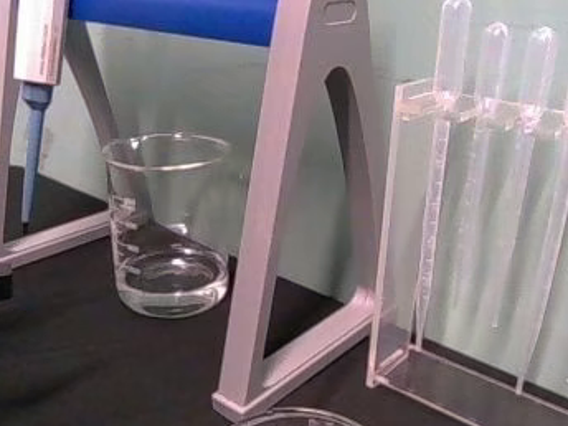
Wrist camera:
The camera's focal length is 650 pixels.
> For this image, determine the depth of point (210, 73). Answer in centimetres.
About 53.3 centimetres.
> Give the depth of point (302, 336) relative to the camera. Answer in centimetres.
42.5 centimetres from the camera.
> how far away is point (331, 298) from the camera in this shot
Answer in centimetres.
Its depth is about 50.8 centimetres.
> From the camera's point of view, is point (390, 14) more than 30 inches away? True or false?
False.
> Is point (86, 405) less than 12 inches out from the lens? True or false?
False.
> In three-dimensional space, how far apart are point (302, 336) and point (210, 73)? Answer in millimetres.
It's about 232 millimetres.
